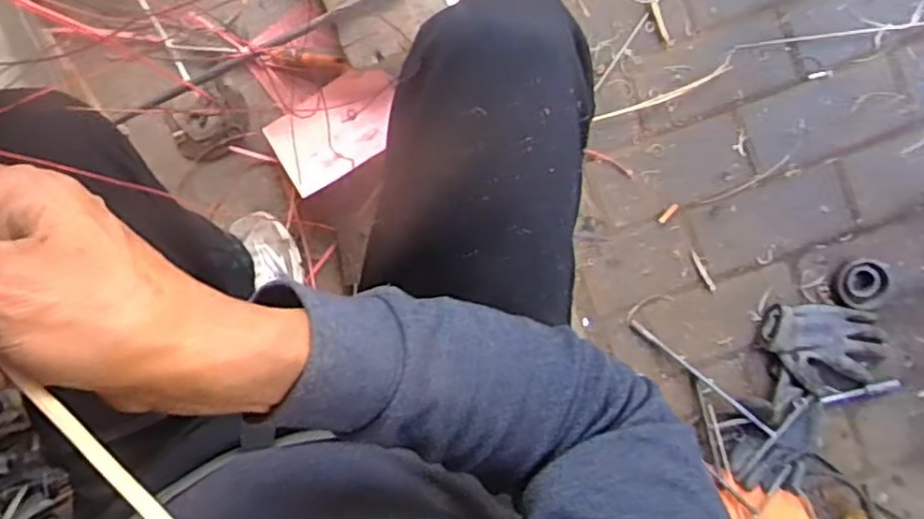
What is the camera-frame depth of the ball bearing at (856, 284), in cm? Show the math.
Opposite edges: (830, 284), (891, 284)
Actual size across the line of sight ≈ 9.2 cm
Apparent size = 891 − 830 = 61 px
Focal length ≈ 700 px
Distance from the camera = focal length × actual size ÷ apparent size = 700 × 9.2 ÷ 61 = 105.6 cm
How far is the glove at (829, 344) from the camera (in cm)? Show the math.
Opposite edges: (757, 341), (885, 341)
Actual size across the line of sight ≈ 19.5 cm
Apparent size = 885 − 757 = 128 px
Distance from the camera = focal length × actual size ÷ apparent size = 700 × 19.5 ÷ 128 = 106.6 cm
